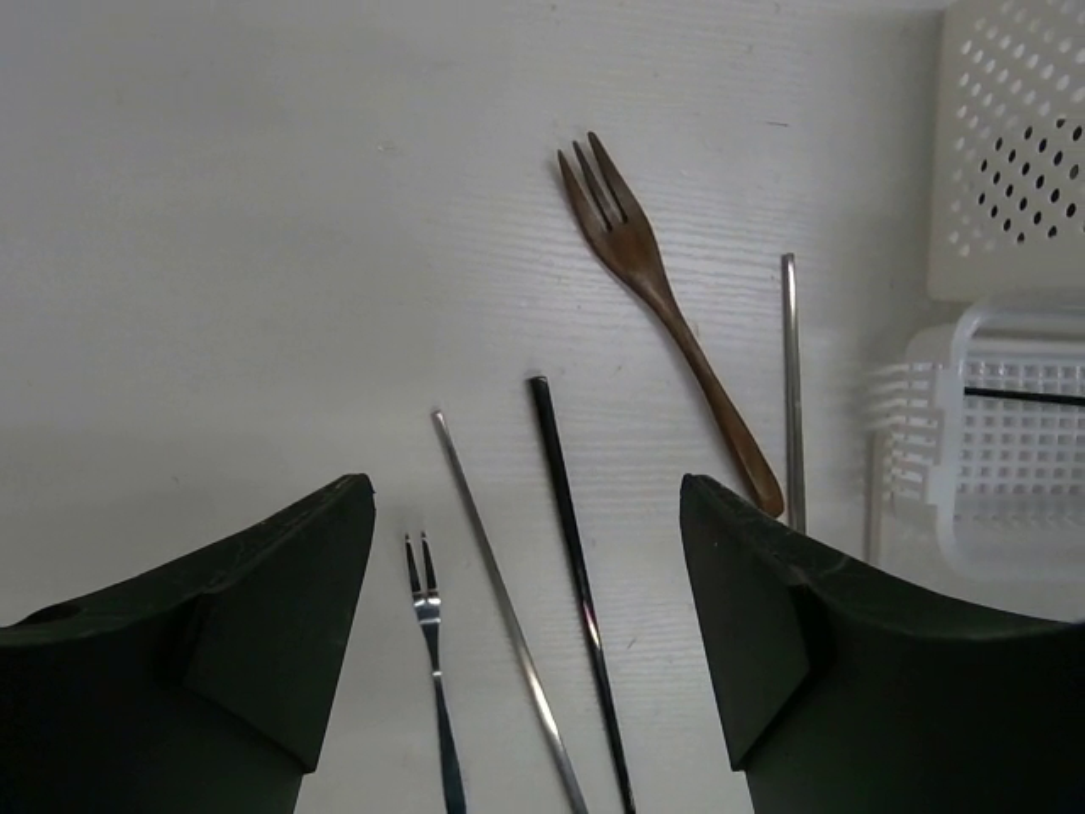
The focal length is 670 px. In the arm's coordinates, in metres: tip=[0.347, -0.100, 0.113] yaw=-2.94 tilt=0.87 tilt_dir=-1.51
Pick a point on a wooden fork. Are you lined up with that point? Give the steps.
Wooden fork: pixel (653, 297)
Going straight down, the gripper lands at: (486, 451)
Gap right in the picture ≈ 0.063 m
Gap up in the picture ≈ 0.058 m
Picture right, in the arm's axes = (cos(yaw), sin(yaw)) = (cos(-2.94), sin(-2.94)) = (-0.980, -0.200)
Picture up, in the arm's axes = (-sin(yaw), cos(yaw)) = (0.200, -0.980)
Move = gap right × picture right + gap up × picture up = 0.063 × (-0.980, -0.200) + 0.058 × (0.200, -0.980) = (-0.050, -0.069) m
New position = tip + move = (0.347, -0.100) + (-0.050, -0.069) = (0.297, -0.169) m
Distance to move = √((-0.050)² + (-0.069)²) = 0.085 m
Lined up (within 0.02 m)? 0.085 ≥ 0.02, so no
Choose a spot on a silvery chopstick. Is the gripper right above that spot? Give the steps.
Silvery chopstick: pixel (500, 594)
Going straight down, the gripper lands at: (486, 451)
Gap right in the picture ≈ 0.005 m
Gap up in the picture ≈ -0.055 m
Picture right, in the arm's axes = (cos(yaw), sin(yaw)) = (cos(-2.94), sin(-2.94)) = (-0.980, -0.200)
Picture up, in the arm's axes = (-sin(yaw), cos(yaw)) = (0.200, -0.980)
Move = gap right × picture right + gap up × picture up = 0.005 × (-0.980, -0.200) + (-0.055) × (0.200, -0.980) = (-0.016, 0.053) m
New position = tip + move = (0.347, -0.100) + (-0.016, 0.053) = (0.331, -0.047) m
Distance to move = √((-0.016)² + 0.053²) = 0.055 m
Lined up (within 0.02 m)? 0.055 ≥ 0.02, so no
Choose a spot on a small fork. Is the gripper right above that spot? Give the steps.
Small fork: pixel (428, 630)
Going straight down, the gripper lands at: (486, 451)
Gap right in the picture ≈ -0.023 m
Gap up in the picture ≈ -0.068 m
Picture right, in the arm's axes = (cos(yaw), sin(yaw)) = (cos(-2.94), sin(-2.94)) = (-0.980, -0.200)
Picture up, in the arm's axes = (-sin(yaw), cos(yaw)) = (0.200, -0.980)
Move = gap right × picture right + gap up × picture up = -0.023 × (-0.980, -0.200) + (-0.068) × (0.200, -0.980) = (0.009, 0.071) m
New position = tip + move = (0.347, -0.100) + (0.009, 0.071) = (0.356, -0.029) m
Distance to move = √(0.009² + 0.071²) = 0.072 m
Lined up (within 0.02 m)? 0.072 ≥ 0.02, so no
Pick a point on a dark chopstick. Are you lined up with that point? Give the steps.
Dark chopstick: pixel (578, 577)
Going straight down, the gripper lands at: (486, 451)
Gap right in the picture ≈ 0.036 m
Gap up in the picture ≈ -0.050 m
Picture right, in the arm's axes = (cos(yaw), sin(yaw)) = (cos(-2.94), sin(-2.94)) = (-0.980, -0.200)
Picture up, in the arm's axes = (-sin(yaw), cos(yaw)) = (0.200, -0.980)
Move = gap right × picture right + gap up × picture up = 0.036 × (-0.980, -0.200) + (-0.050) × (0.200, -0.980) = (-0.045, 0.042) m
New position = tip + move = (0.347, -0.100) + (-0.045, 0.042) = (0.302, -0.058) m
Distance to move = √((-0.045)² + 0.042²) = 0.062 m
Lined up (within 0.02 m)? 0.062 ≥ 0.02, so no
